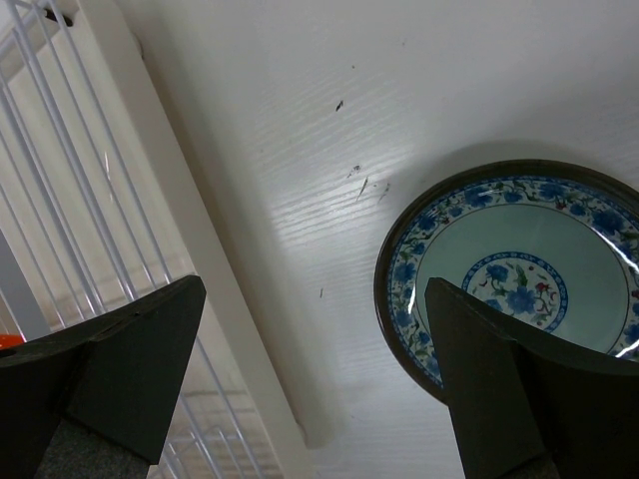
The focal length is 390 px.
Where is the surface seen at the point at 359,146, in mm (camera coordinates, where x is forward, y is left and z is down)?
(230, -18, -53)

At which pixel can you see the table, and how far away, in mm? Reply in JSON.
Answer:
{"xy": [300, 150], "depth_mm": 246}

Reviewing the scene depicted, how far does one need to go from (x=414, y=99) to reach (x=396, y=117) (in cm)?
1.3

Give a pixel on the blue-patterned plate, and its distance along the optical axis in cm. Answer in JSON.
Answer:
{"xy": [509, 279], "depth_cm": 21.2}

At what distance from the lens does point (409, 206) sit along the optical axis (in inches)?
8.33

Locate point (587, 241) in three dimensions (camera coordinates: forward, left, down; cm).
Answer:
(19.1, -12.7, 0.3)

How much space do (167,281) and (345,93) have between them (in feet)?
0.628

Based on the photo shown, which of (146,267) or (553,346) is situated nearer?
(553,346)

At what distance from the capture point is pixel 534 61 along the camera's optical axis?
0.604ft

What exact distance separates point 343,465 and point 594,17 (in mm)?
321

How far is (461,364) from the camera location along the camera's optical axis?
0.359 ft

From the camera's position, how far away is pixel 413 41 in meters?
0.203

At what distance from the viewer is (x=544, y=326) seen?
0.210m

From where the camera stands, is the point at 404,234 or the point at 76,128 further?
the point at 76,128

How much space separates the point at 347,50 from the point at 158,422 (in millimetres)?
200

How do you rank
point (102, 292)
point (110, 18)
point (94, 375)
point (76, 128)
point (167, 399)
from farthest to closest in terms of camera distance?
point (102, 292) → point (76, 128) → point (110, 18) → point (167, 399) → point (94, 375)

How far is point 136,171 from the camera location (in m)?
0.279

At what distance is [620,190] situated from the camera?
0.170 meters

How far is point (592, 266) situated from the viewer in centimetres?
19.3
